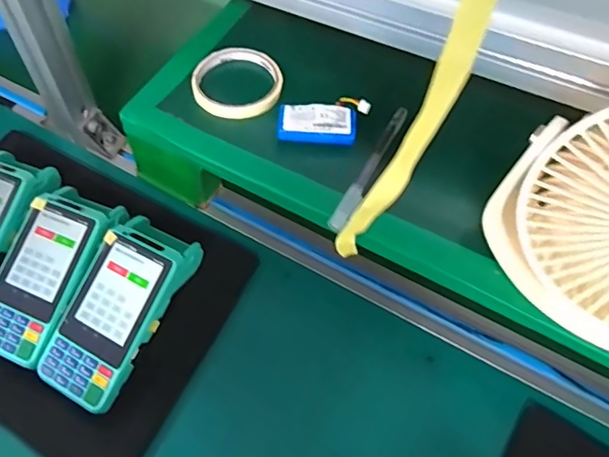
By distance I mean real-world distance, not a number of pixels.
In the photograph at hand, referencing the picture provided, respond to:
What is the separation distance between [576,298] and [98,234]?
0.362 metres

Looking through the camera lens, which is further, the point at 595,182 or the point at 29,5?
the point at 29,5

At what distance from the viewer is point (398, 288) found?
50.1 centimetres

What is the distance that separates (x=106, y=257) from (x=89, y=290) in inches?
1.28

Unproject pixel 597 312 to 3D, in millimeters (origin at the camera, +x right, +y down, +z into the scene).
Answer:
(173, 50, 344)

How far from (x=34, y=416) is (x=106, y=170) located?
261 millimetres

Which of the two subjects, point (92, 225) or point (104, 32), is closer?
point (92, 225)

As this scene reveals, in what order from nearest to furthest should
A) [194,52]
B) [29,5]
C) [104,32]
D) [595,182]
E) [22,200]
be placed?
[595,182] < [29,5] < [22,200] < [194,52] < [104,32]

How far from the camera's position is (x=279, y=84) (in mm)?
459

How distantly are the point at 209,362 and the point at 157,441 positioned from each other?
7.9cm

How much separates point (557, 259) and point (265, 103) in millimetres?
260

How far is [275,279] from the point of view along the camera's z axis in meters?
0.494

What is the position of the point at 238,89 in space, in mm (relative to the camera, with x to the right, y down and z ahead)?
(-70, -142, 483)

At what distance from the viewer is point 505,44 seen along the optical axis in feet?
1.171

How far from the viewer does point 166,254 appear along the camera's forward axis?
416 mm

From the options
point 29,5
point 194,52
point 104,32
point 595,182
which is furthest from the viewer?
point 104,32

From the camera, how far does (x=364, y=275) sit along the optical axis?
20.03 inches

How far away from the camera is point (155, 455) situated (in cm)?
40.4

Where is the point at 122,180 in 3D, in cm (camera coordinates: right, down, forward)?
(-20.6, -5.4, 51.4)

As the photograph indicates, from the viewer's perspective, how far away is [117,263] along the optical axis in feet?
1.354

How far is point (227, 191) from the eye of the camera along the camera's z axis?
0.540m

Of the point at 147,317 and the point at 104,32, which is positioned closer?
the point at 147,317
